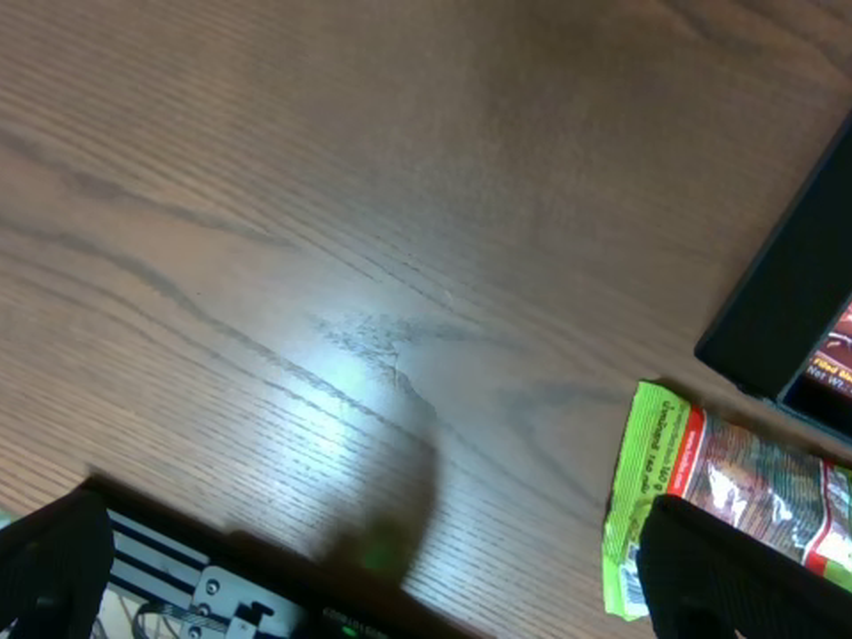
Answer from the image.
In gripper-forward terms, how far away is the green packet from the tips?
0.146 m

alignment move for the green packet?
Right by 0.243 m, down by 0.148 m

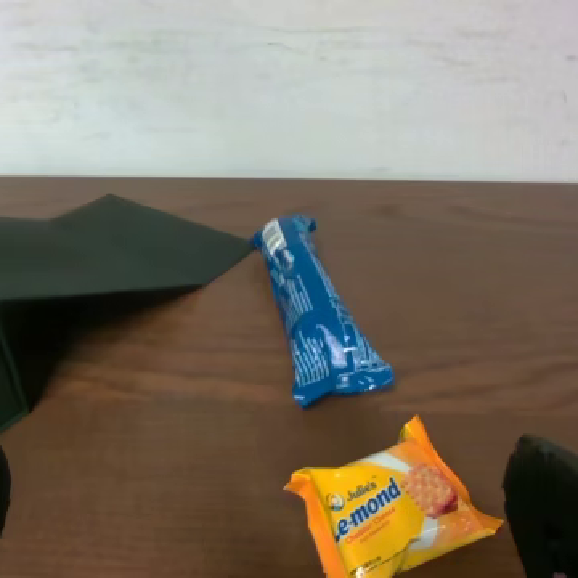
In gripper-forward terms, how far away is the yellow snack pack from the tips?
0.097 m

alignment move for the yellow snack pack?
Right by 0.064 m, down by 0.117 m

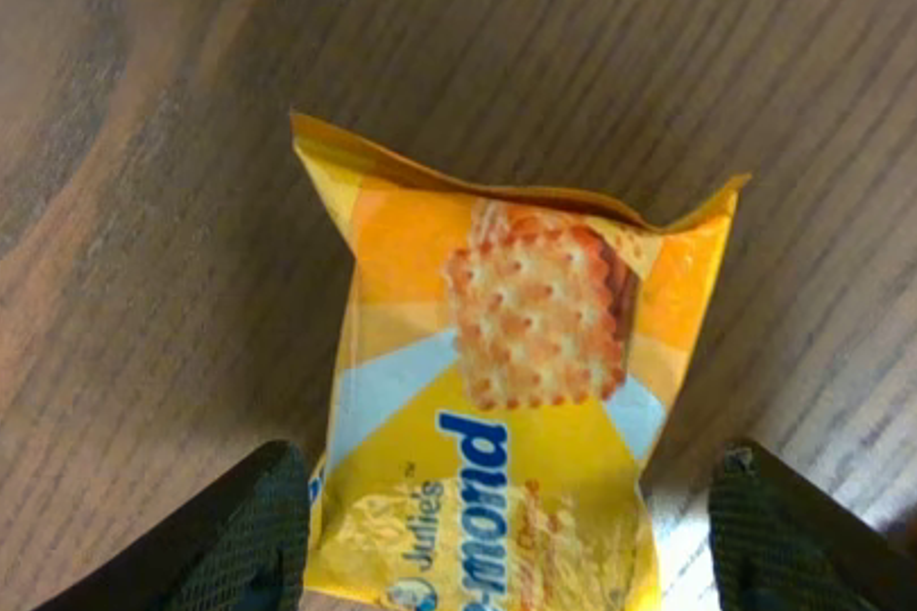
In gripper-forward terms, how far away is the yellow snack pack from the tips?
0.014 m

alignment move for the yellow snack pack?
Right by 0.004 m, up by 0.022 m

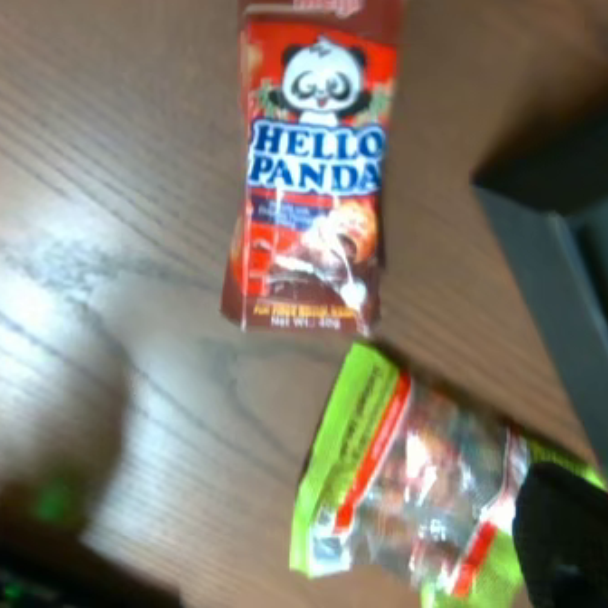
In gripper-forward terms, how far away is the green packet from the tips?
0.160 m

